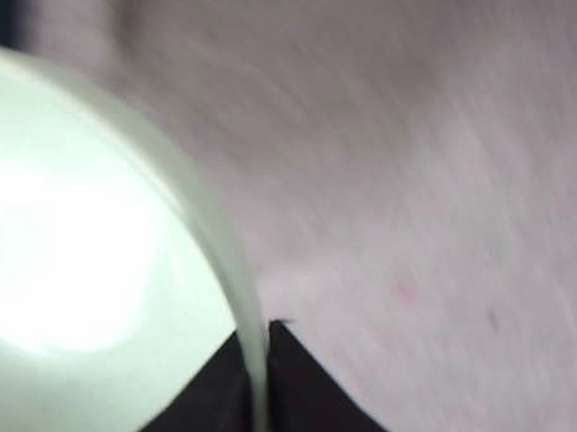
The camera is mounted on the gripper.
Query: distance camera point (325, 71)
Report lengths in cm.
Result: 23.4 centimetres
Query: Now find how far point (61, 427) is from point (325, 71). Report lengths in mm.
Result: 160 millimetres
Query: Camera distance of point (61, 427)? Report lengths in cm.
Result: 15.2 centimetres
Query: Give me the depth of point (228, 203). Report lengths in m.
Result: 0.250 metres
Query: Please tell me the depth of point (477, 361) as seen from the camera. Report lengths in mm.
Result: 258 millimetres
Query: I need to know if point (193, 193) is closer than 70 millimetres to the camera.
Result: no
